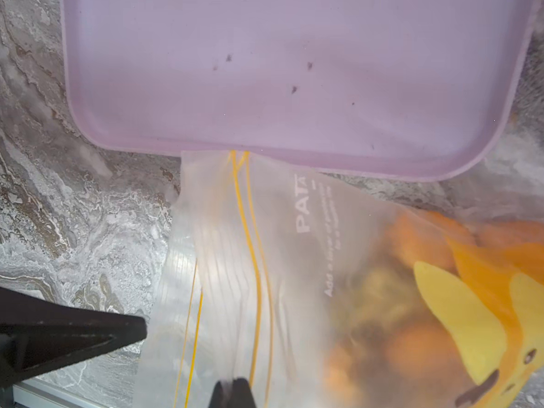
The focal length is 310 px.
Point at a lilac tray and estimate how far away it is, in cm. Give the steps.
Location: (335, 60)
Endpoints: (65, 65), (521, 65)
Apparent size = 521 - 65 = 456 px
Actual size ~ 27.2 cm
Depth = focal length * actual size / apparent size = 310 * 27.2 / 456 = 18.5 cm
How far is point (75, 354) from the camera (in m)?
0.143
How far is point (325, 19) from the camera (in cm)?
17.8
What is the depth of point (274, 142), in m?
0.202
